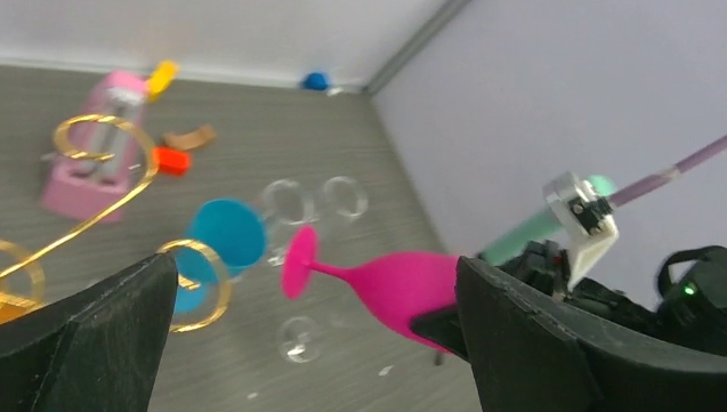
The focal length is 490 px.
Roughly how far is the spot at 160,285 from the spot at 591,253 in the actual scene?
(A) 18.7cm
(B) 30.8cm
(B) 30.8cm
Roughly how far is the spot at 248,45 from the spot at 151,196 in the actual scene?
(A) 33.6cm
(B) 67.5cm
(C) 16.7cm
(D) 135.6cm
(A) 33.6cm
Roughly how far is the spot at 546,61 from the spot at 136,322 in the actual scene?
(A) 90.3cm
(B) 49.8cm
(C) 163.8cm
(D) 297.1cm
(A) 90.3cm
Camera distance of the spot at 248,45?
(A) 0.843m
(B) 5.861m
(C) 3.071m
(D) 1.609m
(A) 0.843m
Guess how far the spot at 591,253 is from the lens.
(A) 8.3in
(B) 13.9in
(B) 13.9in
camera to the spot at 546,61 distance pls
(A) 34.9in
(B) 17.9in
(A) 34.9in
